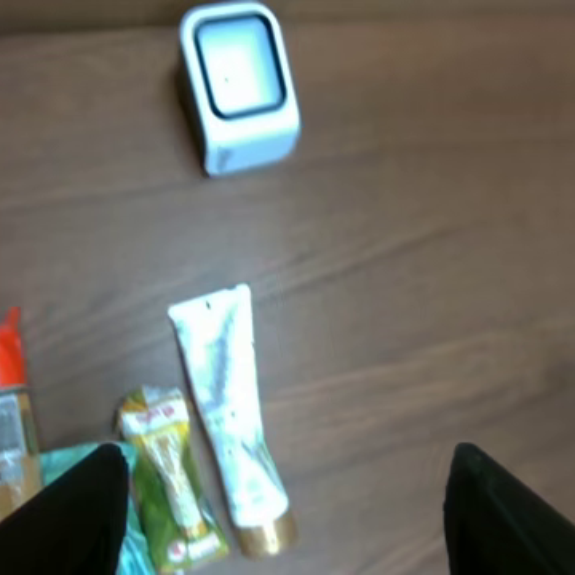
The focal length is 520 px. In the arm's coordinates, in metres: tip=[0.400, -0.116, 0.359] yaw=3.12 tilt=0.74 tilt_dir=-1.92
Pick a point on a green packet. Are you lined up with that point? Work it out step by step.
Green packet: at (178, 519)
Spot straight below the gripper: (160, 425)
Error right in the image: about 0.016 m
Error up in the image: about -0.068 m
Image right, in the arm's axes = (cos(yaw), sin(yaw)) = (cos(3.12), sin(3.12)) = (-1.000, 0.022)
Image up, in the arm's axes = (-sin(yaw), cos(yaw)) = (-0.022, -1.000)
Move = error right * image right + error up * image up = 0.016 * (-1.000, 0.022) + (-0.068) * (-0.022, -1.000) = (-0.015, 0.068) m
Target = tip + move = (0.400, -0.116) + (-0.015, 0.068) = (0.385, -0.048) m
Length of the move = sqrt((-0.015)^2 + 0.068^2) = 0.070 m
Lined up (within 0.02 m)? 0.070 >= 0.02, so no
